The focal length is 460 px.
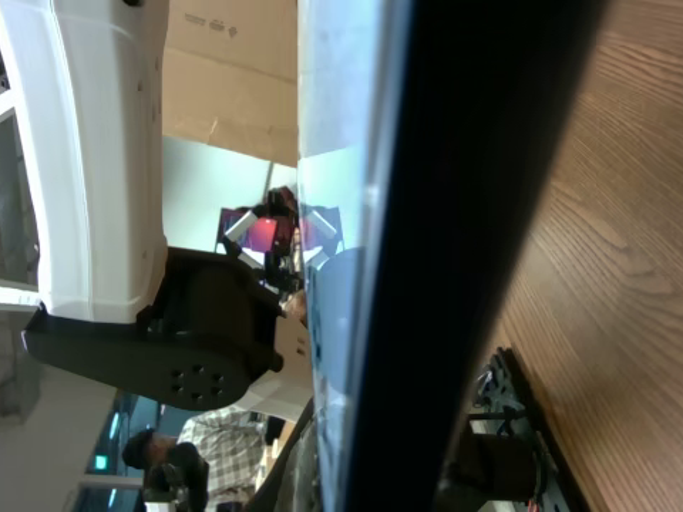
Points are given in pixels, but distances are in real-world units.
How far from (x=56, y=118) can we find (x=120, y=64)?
0.038 metres

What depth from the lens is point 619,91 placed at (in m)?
0.482

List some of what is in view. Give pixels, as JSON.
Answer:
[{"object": "dark slanted bar", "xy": [461, 243]}]

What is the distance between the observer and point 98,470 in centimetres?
425.6

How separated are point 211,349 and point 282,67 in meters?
0.616

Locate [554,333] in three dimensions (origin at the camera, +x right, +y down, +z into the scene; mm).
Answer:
(239, 87, 507)

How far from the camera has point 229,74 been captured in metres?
0.772

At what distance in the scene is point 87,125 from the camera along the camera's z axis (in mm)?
209

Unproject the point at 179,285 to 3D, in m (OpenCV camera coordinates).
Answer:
(-0.101, 0.018, 0.297)

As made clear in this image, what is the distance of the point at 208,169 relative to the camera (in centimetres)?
357.5

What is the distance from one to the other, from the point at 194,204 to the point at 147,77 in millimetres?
3597

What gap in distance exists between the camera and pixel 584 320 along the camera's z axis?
0.466 meters

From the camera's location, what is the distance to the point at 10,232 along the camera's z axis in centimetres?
368.5

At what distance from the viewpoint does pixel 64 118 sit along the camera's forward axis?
0.676 feet

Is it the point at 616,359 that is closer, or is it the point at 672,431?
the point at 672,431

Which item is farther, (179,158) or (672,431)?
(179,158)

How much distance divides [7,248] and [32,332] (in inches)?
167.96

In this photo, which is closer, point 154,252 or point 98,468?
point 154,252
